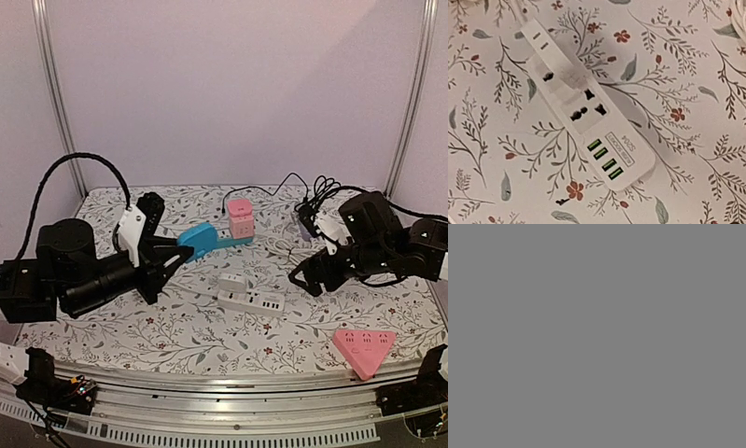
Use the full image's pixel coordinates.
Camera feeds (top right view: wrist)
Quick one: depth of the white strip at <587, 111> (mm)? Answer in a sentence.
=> Relative to the camera, the white strip at <587, 111> sits at a depth of 273 mm.
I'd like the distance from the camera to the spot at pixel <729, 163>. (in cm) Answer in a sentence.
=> Seen from the camera, the spot at pixel <729, 163> lies at a depth of 26.7 cm.
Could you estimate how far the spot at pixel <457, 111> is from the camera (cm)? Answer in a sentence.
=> The spot at pixel <457, 111> lies at roughly 33.1 cm from the camera.
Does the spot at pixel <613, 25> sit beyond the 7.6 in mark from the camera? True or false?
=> True.
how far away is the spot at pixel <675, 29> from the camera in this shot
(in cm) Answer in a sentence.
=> The camera sees the spot at pixel <675, 29> at a depth of 31.5 cm.
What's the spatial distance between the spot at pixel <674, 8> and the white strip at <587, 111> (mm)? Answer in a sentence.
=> distance from the spot at pixel <674, 8> to the white strip at <587, 111> is roughly 159 mm
